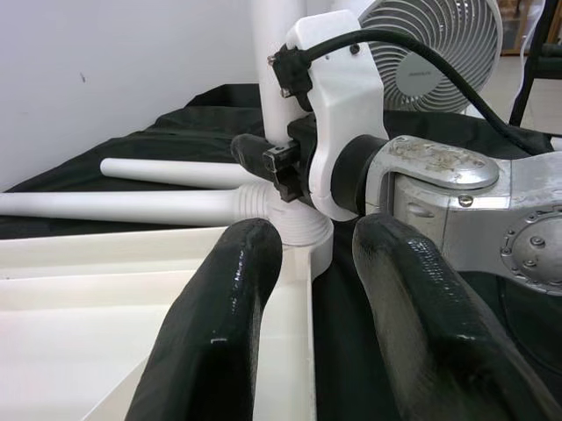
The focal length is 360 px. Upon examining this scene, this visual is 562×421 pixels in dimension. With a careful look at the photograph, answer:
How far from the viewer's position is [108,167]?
47.9 cm

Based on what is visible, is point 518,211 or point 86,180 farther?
point 86,180

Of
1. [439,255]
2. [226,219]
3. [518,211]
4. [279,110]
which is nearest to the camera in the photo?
[439,255]

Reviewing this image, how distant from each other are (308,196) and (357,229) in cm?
12.7

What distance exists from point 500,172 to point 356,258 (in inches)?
3.95

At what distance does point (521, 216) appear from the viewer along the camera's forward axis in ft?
0.489

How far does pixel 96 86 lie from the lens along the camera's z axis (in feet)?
1.728

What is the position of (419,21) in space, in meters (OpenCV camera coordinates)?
(0.183, -0.257, 0.479)

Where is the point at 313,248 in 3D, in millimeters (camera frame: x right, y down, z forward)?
(23, 30, 284)

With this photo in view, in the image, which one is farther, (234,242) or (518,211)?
(518,211)

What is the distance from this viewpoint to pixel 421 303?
6.1cm

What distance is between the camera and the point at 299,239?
0.923 feet

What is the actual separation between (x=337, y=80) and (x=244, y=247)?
0.445 feet

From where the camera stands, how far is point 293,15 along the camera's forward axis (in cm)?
20.0

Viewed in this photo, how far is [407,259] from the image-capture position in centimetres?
7.0

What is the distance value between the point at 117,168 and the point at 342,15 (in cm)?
38.7

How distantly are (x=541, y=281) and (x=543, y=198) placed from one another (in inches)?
1.53

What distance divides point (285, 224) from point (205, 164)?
0.203 metres

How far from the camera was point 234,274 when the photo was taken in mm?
69

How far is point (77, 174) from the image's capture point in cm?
49.4

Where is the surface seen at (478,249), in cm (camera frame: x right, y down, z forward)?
(8.9, 1.8, 16.3)

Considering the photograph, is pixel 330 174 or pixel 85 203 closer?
pixel 330 174

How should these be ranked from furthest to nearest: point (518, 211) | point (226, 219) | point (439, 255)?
point (226, 219), point (518, 211), point (439, 255)
